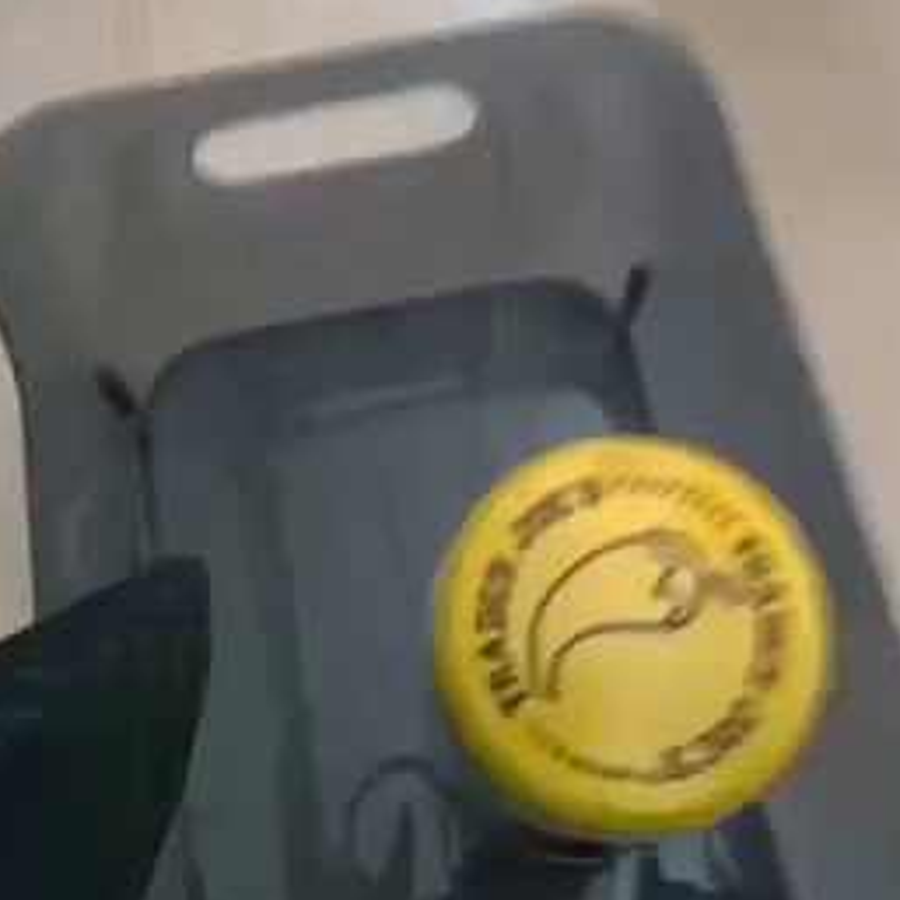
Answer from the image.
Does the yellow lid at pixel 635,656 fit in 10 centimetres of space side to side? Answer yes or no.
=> yes
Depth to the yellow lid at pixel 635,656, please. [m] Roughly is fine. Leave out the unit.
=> 0.13
